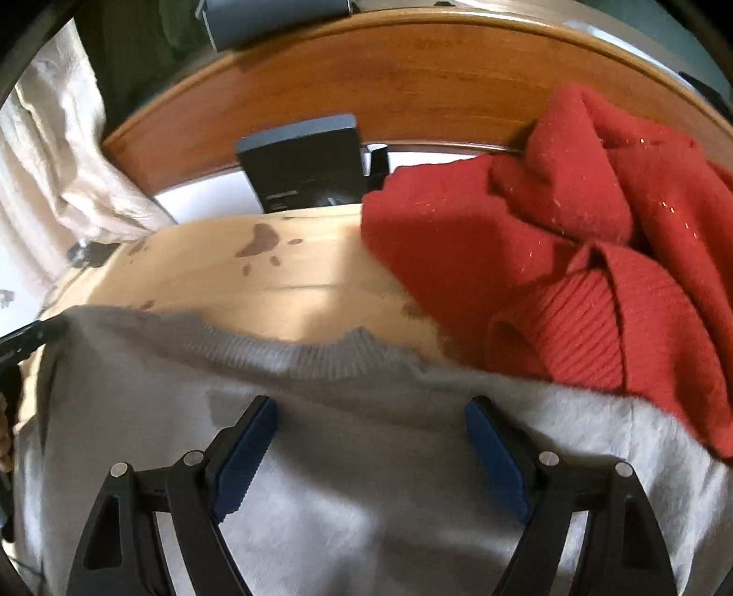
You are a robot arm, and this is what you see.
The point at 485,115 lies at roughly 0.163 metres from the camera.
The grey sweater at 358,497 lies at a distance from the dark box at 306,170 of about 0.222 metres.
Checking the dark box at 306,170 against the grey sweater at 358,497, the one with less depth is the grey sweater.
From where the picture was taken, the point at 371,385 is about 0.117 metres away.
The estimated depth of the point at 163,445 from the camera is 0.107 metres.
